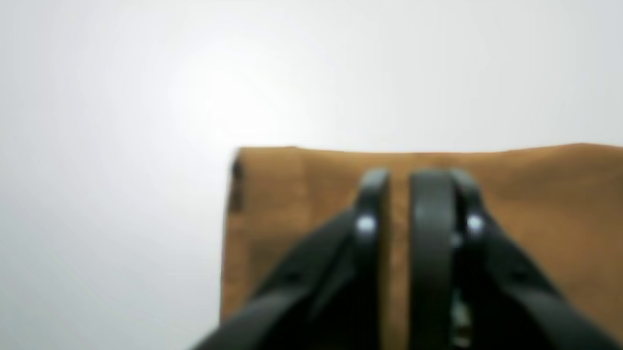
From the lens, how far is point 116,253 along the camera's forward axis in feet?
0.598

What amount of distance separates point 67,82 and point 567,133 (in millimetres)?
195

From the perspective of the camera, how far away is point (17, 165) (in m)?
0.191

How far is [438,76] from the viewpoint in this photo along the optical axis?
0.209 m

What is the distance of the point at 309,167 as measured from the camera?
19.4 cm

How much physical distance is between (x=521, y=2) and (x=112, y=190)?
186 mm

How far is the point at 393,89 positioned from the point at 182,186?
0.293 ft

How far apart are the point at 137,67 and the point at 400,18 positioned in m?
0.104

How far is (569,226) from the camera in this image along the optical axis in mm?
179

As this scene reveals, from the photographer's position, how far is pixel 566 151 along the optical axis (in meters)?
0.196

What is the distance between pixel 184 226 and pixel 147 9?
3.35 inches

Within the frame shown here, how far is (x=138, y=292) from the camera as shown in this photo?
179 millimetres

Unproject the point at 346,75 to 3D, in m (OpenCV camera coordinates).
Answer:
(0.015, -0.039, 0.207)

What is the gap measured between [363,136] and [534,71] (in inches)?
3.32

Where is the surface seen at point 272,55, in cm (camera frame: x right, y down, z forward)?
(-1.4, -4.6, 20.8)

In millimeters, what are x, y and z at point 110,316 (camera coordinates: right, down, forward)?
(-65, 47, 176)

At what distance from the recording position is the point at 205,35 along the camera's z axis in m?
0.209

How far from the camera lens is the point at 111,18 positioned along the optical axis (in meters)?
0.210
